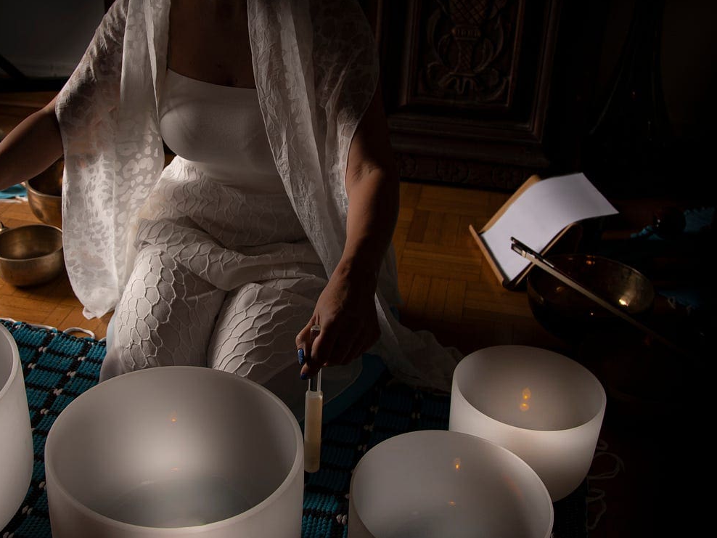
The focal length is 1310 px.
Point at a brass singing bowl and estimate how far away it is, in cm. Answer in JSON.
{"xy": [580, 307], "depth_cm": 223.9}
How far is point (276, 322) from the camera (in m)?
1.979
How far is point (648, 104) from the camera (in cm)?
273.0
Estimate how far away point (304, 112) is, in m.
1.954
